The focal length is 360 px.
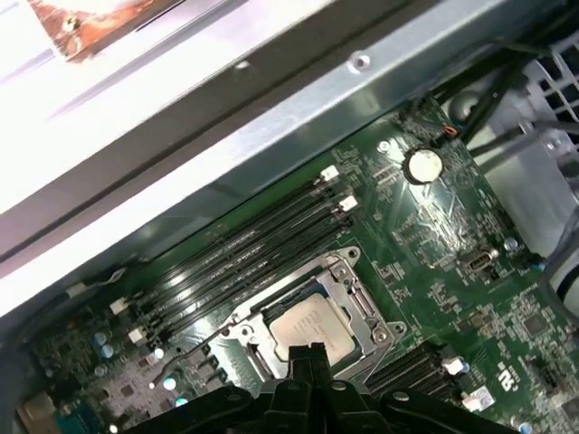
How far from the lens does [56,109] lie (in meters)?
0.250

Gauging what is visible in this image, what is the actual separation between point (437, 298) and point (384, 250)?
0.045m

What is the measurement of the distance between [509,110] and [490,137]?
0.89 inches

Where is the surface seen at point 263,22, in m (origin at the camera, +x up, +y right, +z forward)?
(0.139, -0.017, 0.250)

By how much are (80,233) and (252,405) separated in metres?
0.067

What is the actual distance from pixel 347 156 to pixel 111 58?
178mm

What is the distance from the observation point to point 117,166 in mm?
76

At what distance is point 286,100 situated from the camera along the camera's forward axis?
7.6cm

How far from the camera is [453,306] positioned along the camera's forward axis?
0.225m

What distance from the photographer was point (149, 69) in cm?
25.0

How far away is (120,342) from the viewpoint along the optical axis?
227 mm

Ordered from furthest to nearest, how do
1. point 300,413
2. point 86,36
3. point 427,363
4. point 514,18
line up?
point 86,36, point 427,363, point 514,18, point 300,413

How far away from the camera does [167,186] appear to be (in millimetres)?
77

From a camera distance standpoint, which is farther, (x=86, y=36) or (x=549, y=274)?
(x=86, y=36)

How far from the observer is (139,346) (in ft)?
0.694

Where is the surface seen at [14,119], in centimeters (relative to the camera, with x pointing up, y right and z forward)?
(7.1, -19.2, 25.0)

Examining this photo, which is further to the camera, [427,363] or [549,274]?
[427,363]
